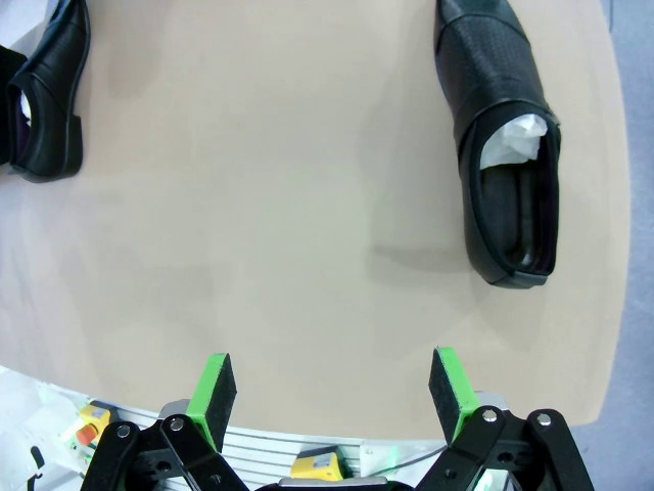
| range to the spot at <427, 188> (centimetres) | 31.2 |
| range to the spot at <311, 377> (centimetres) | 37.2 |
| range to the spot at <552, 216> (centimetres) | 22.0 |
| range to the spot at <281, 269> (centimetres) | 35.5 |
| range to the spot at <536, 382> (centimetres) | 32.3 |
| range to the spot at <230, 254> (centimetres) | 36.3 |
